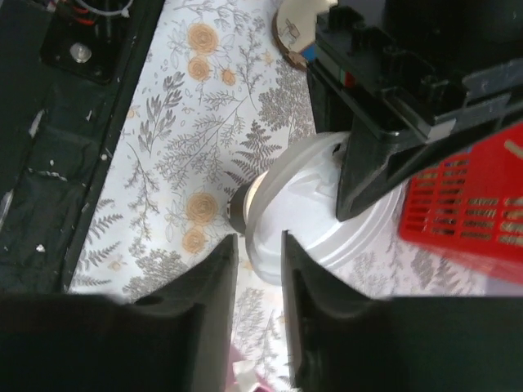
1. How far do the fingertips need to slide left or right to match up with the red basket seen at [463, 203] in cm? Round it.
Right: 27 cm
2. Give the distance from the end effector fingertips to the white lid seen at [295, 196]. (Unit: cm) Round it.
3 cm
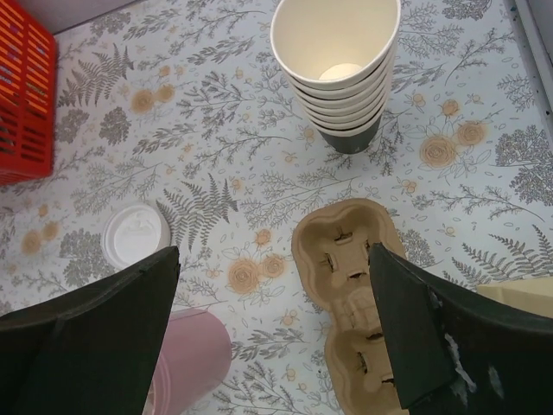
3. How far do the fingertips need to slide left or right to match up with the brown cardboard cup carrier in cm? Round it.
Right: 6 cm
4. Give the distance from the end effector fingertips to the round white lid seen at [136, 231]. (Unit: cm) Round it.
38 cm
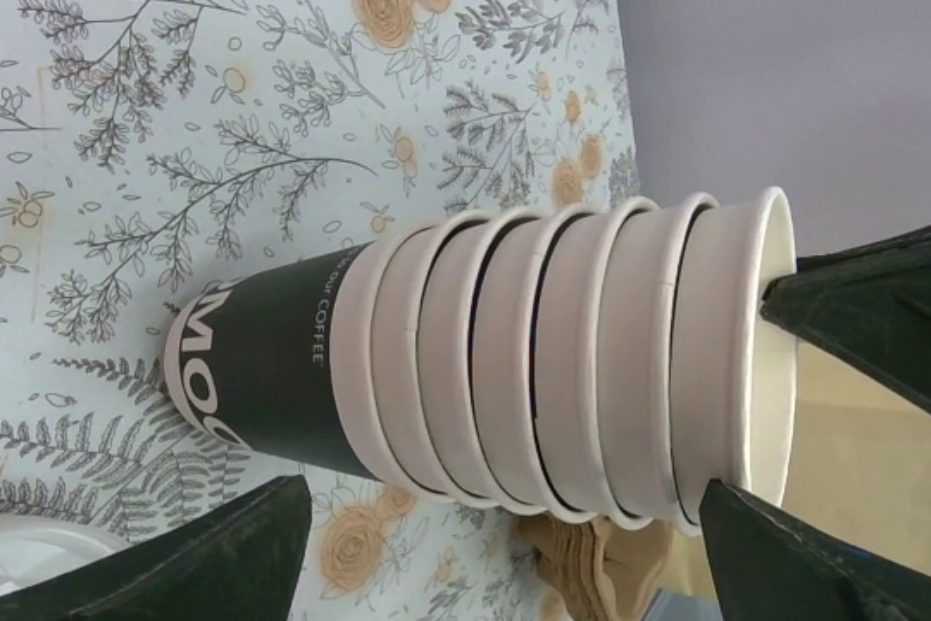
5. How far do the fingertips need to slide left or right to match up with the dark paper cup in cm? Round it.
Left: 8 cm
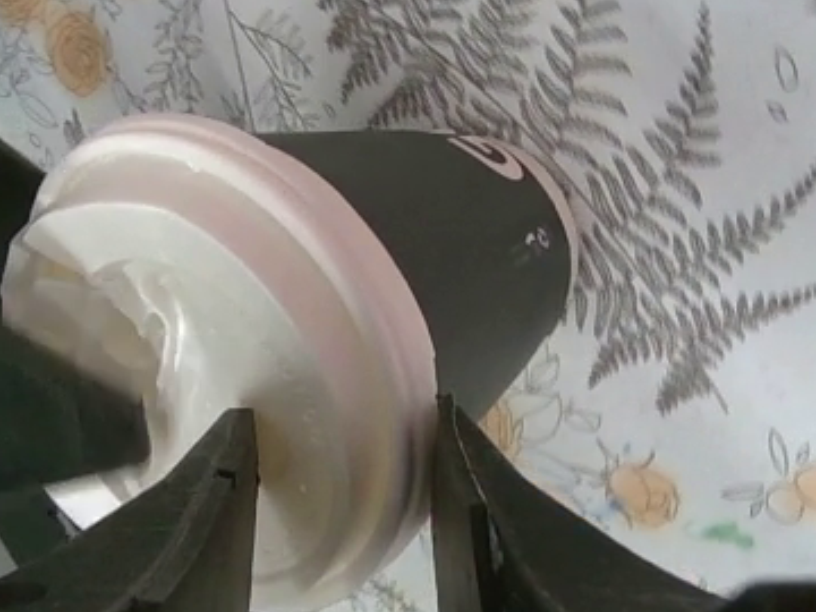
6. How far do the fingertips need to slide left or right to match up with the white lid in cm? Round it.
Left: 1 cm
